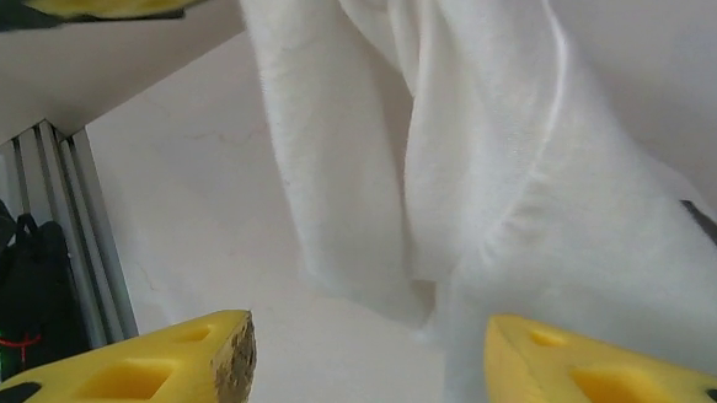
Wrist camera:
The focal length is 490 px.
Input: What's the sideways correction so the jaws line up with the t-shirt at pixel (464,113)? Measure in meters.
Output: Roughly 0.022 m right for the t-shirt at pixel (464,113).
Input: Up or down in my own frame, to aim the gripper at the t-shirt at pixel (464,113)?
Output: To aim directly at the t-shirt at pixel (464,113), the end effector must shift, in its own frame, up.
